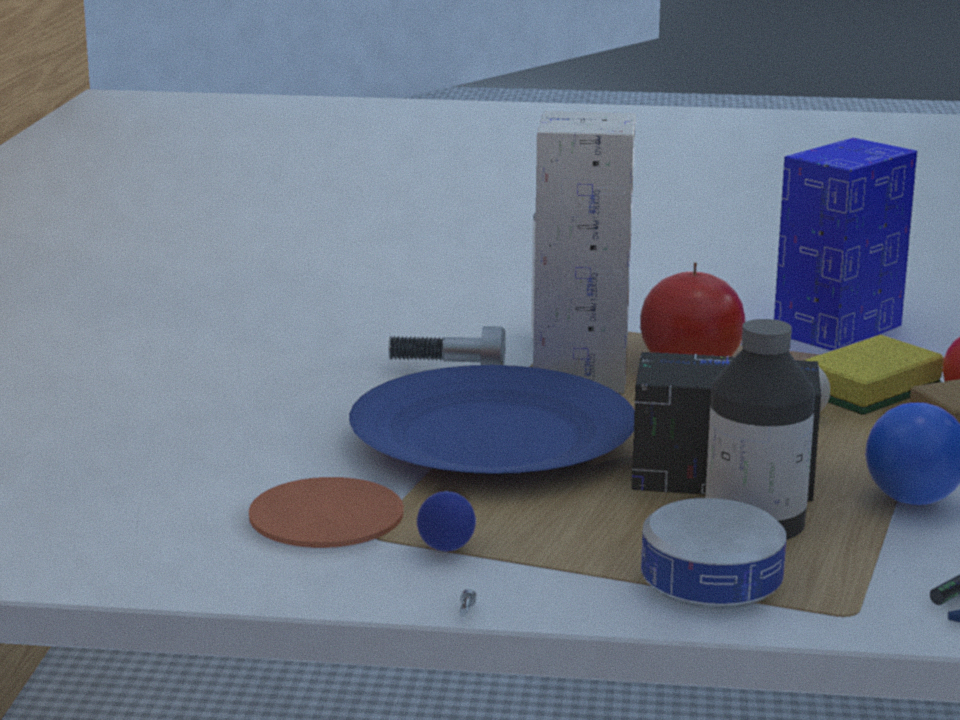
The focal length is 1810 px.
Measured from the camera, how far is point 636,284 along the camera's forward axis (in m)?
1.634

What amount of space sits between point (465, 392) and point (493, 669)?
349 mm

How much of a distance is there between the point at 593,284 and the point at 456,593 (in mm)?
350

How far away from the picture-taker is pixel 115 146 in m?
2.120

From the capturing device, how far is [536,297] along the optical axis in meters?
1.352

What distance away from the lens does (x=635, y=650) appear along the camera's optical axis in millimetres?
1021

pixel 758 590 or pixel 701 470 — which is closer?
pixel 758 590

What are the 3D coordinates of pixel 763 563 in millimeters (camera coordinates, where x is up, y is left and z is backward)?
(-118, -164, -1045)

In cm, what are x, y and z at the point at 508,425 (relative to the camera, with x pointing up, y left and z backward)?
(-4.7, -2.1, -130.2)

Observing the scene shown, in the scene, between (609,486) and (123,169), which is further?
(123,169)

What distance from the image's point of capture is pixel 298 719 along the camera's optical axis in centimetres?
221.2

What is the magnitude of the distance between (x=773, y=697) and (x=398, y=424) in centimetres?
112.8

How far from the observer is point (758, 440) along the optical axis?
3.639 feet

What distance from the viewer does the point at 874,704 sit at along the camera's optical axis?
2.252 metres

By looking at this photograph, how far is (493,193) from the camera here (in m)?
1.929

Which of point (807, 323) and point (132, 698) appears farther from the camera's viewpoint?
point (132, 698)

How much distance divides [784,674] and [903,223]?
583 mm
